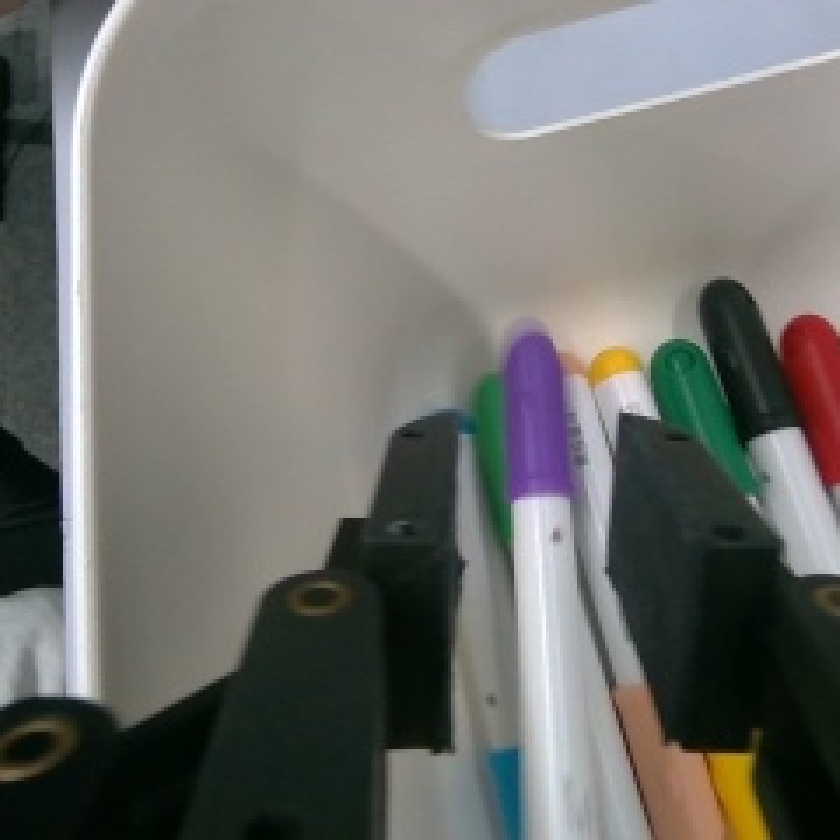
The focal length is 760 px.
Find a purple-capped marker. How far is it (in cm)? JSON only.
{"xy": [533, 509], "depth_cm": 18.0}
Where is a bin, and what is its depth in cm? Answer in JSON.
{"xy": [250, 351], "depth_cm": 11.9}
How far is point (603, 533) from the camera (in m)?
0.19
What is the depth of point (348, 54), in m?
0.12
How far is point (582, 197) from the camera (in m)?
0.17
